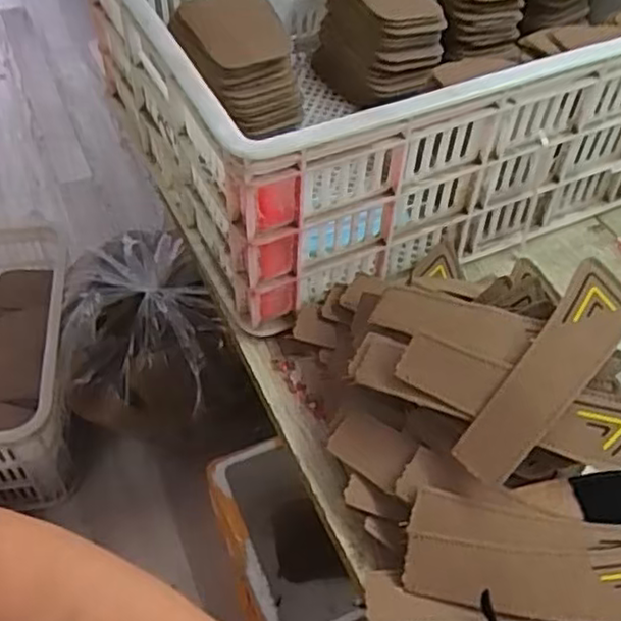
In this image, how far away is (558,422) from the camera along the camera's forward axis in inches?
16.36

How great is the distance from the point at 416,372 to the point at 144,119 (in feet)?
1.309

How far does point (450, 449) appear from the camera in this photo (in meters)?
0.435

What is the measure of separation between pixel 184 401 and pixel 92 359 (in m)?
0.136

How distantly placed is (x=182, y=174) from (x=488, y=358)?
32.2cm

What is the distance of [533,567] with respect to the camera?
1.322 feet

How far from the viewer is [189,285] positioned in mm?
1016

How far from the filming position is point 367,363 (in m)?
0.483

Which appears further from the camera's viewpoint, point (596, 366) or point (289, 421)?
point (289, 421)

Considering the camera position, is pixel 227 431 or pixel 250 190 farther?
pixel 227 431

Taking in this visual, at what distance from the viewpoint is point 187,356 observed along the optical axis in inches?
37.29

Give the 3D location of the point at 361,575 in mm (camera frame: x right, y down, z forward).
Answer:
(32, 169, 444)

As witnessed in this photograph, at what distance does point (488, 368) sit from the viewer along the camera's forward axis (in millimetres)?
439

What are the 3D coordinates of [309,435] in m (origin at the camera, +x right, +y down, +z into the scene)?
(-0.001, 0.093, 0.514)

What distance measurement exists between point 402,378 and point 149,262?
2.050ft

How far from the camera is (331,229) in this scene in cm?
52.0

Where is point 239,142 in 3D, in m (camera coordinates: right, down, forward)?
(-0.044, -0.102, 0.429)

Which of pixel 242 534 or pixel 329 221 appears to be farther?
pixel 242 534

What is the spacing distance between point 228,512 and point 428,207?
49.3 centimetres

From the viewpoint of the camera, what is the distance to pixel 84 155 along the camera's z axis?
186.1cm

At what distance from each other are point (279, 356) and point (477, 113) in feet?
0.775

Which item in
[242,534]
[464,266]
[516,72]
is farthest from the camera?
[242,534]

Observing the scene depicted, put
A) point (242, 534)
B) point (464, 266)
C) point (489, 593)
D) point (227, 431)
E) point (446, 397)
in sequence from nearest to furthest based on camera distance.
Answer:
point (489, 593) < point (446, 397) < point (464, 266) < point (242, 534) < point (227, 431)
